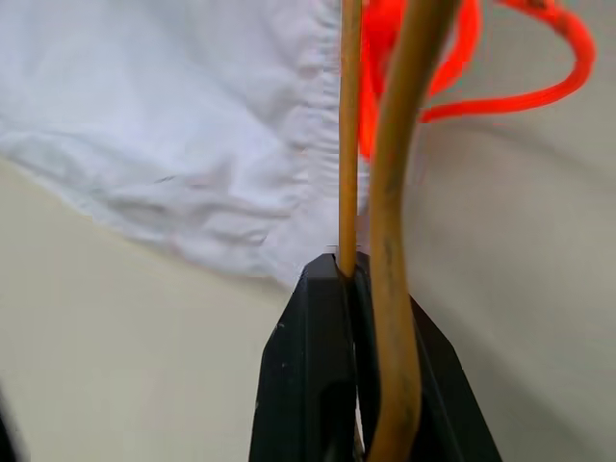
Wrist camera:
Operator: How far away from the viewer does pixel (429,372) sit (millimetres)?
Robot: 62
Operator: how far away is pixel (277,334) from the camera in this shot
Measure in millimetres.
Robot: 67
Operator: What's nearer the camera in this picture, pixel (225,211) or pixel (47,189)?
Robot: pixel (225,211)
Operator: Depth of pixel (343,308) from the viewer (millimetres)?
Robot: 69
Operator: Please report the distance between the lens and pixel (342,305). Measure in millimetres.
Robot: 69
